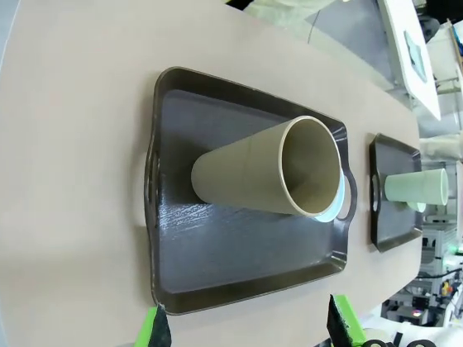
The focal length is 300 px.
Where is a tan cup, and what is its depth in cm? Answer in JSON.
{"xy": [271, 168], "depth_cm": 22.7}
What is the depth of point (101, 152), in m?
0.293
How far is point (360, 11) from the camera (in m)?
2.668
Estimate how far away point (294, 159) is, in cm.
30.6
